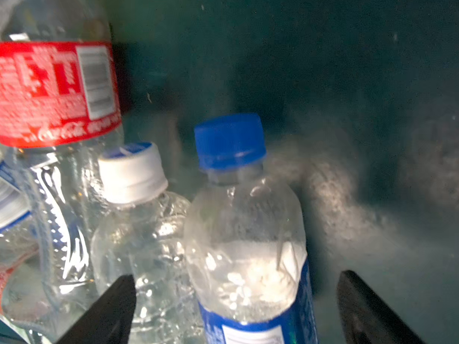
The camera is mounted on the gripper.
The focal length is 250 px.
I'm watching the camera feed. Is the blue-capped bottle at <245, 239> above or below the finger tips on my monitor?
above
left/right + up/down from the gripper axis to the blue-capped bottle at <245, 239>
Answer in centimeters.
0.8 to the right; 1.2 up
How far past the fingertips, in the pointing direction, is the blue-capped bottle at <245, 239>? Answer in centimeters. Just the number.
1.0
